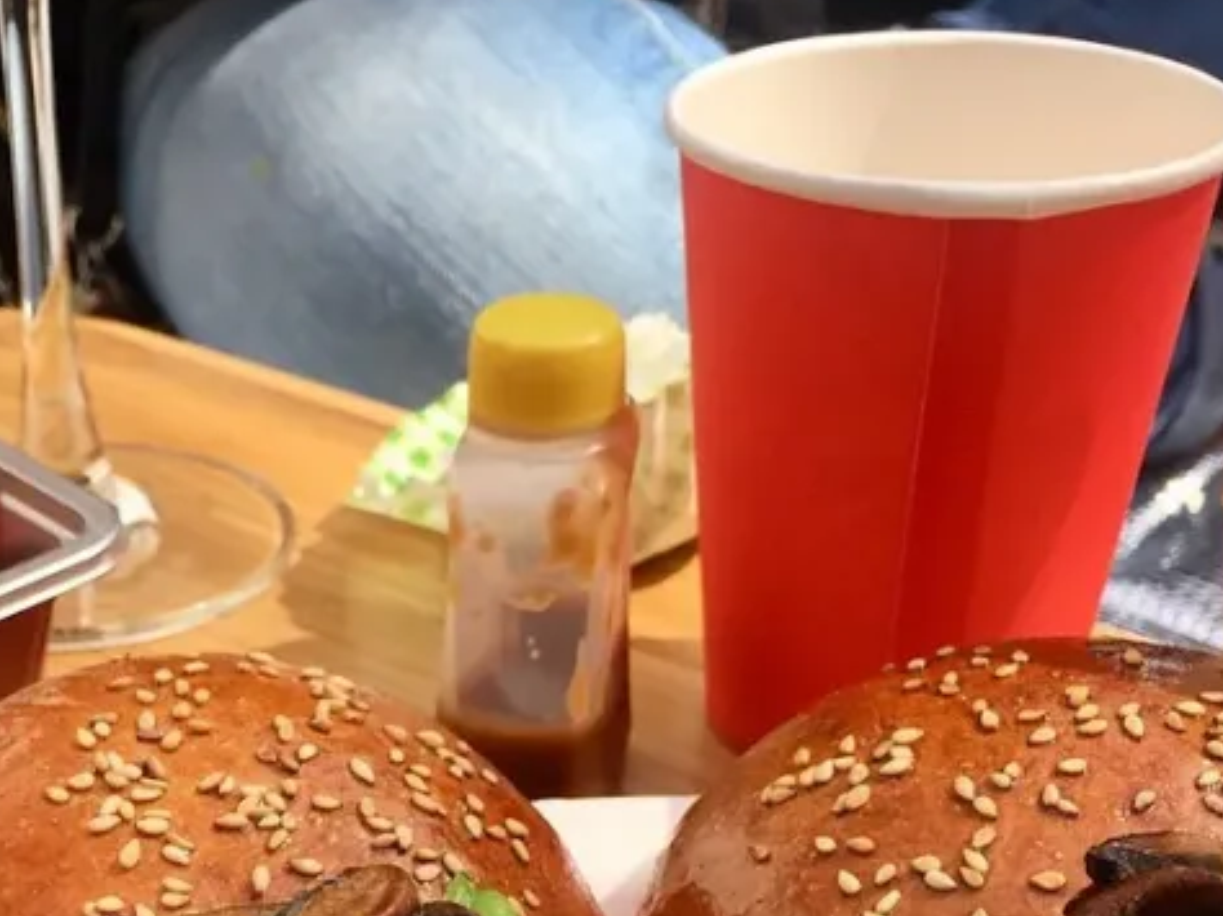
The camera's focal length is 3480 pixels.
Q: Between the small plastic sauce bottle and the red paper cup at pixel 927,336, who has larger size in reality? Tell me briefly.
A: The bigger one is the red paper cup.
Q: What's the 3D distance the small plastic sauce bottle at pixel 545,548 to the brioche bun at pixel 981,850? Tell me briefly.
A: Around 11.0 centimetres.
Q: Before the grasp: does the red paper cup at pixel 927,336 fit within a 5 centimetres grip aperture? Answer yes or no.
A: No
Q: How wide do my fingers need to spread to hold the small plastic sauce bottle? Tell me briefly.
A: 2.5 centimetres or so.
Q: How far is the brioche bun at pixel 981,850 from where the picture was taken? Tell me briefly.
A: I'd say 41.1 centimetres.
